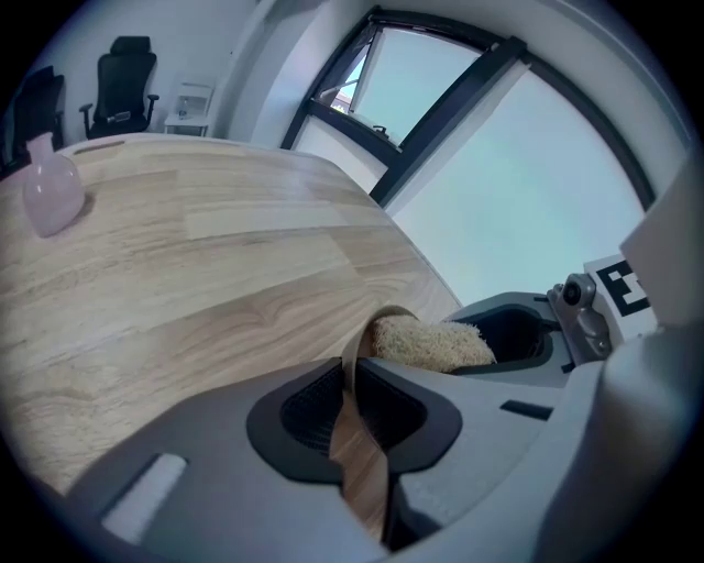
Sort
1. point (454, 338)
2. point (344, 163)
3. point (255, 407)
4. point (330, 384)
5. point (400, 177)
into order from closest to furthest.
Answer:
point (255, 407), point (330, 384), point (454, 338), point (400, 177), point (344, 163)

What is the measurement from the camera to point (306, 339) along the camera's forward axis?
0.14 m

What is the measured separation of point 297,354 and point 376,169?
92.6 centimetres

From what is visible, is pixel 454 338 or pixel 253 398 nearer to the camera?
pixel 253 398

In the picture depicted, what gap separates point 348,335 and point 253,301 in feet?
0.32

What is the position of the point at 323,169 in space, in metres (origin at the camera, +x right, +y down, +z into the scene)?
(-0.085, -0.329, 0.448)

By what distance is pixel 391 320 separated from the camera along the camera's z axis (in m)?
0.14

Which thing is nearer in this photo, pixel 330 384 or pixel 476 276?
pixel 330 384

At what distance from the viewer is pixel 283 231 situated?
7.92 inches

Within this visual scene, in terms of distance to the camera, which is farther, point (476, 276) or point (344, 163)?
point (344, 163)

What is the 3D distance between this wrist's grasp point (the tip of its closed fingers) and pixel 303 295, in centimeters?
8.8

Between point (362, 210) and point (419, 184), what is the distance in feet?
1.69

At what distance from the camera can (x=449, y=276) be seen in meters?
0.76

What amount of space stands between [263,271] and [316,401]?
0.13 meters

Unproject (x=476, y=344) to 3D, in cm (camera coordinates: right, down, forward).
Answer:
(9.4, 5.0, 10.3)

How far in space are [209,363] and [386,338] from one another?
128 mm

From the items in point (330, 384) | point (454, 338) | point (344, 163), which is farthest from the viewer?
point (344, 163)

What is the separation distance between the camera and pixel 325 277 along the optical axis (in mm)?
197

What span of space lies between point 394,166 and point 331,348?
0.80m

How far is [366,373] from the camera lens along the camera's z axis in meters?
0.09

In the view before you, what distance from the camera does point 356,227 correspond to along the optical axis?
0.33 meters

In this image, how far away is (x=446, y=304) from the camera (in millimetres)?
374

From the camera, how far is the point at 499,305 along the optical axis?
11.9 cm

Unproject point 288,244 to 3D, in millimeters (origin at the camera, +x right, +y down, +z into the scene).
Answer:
(-78, -41, 194)

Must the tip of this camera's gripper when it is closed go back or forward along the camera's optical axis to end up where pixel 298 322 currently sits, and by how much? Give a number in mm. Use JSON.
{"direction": "forward", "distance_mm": 36}

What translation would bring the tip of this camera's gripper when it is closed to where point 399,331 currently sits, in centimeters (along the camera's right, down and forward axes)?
(2.6, -1.5, 0.3)

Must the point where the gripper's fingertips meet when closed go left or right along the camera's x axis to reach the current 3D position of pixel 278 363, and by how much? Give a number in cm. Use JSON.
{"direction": "left", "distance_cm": 6.5}
